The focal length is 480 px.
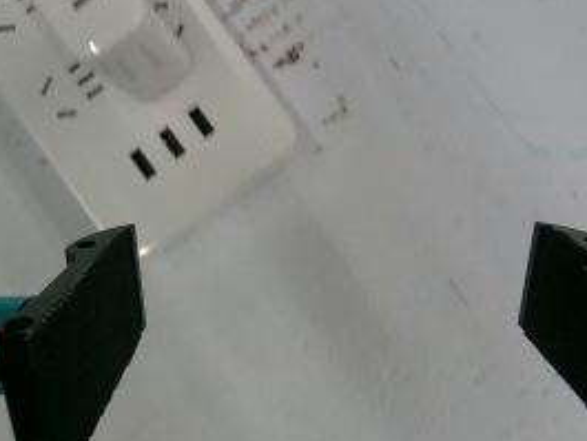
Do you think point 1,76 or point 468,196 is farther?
point 468,196

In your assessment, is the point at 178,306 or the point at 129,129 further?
the point at 178,306

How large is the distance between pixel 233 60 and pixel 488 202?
0.417ft

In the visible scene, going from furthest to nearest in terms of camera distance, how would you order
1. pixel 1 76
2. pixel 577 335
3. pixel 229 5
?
pixel 229 5, pixel 1 76, pixel 577 335

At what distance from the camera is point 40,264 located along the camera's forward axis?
8.33 inches

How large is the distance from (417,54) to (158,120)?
4.67 inches

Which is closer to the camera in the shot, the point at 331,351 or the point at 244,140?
the point at 244,140

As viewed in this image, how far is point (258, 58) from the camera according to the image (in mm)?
215

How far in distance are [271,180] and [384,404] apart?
0.367 feet

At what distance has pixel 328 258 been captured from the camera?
216mm

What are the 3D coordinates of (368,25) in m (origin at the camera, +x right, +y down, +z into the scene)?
(0.034, -0.088, 0.217)

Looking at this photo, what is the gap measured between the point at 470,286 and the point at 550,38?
11.8 cm

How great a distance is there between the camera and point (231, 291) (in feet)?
0.703

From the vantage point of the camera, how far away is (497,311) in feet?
0.713

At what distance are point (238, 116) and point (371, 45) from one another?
0.246ft

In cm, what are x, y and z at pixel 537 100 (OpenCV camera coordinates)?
(11.0, -5.4, 21.9)

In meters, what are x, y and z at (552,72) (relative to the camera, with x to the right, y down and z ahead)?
(0.117, -0.067, 0.220)

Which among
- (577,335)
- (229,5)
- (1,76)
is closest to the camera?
(577,335)

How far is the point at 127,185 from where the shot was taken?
185mm

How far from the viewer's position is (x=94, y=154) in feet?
0.605

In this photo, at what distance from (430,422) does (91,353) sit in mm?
180

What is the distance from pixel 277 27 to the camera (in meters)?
0.216

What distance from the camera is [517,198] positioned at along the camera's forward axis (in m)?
0.218
